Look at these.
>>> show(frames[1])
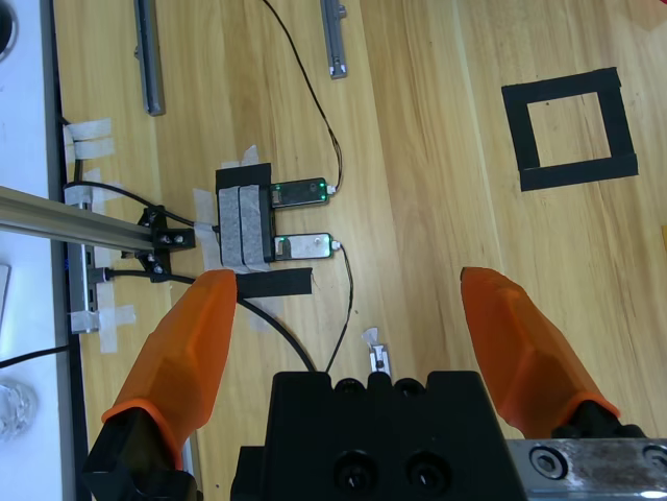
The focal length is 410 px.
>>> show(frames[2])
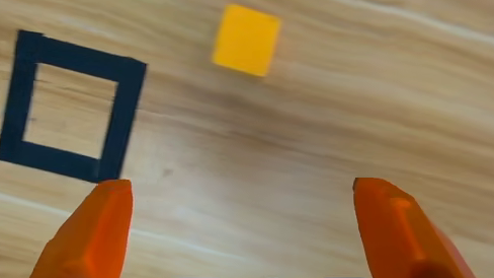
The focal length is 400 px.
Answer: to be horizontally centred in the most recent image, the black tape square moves right.
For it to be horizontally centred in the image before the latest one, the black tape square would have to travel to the left.
